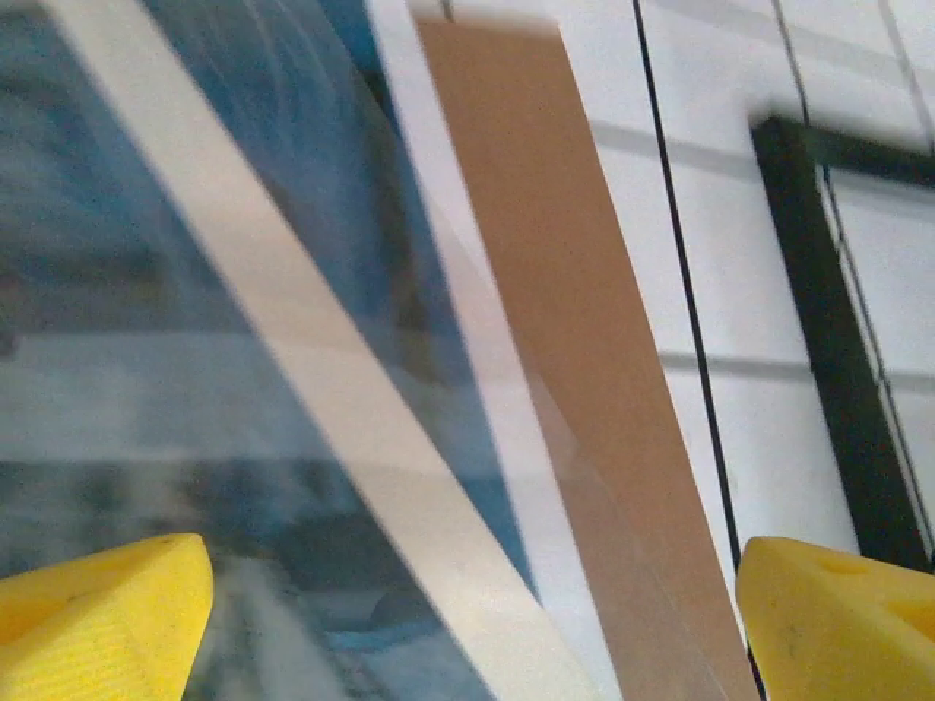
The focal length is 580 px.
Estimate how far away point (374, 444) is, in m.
0.167
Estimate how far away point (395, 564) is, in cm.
15.8
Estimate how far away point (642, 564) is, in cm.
18.2
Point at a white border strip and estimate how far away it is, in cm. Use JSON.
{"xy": [514, 646], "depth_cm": 16.1}
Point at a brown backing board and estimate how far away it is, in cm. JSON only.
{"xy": [512, 102], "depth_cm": 22.9}
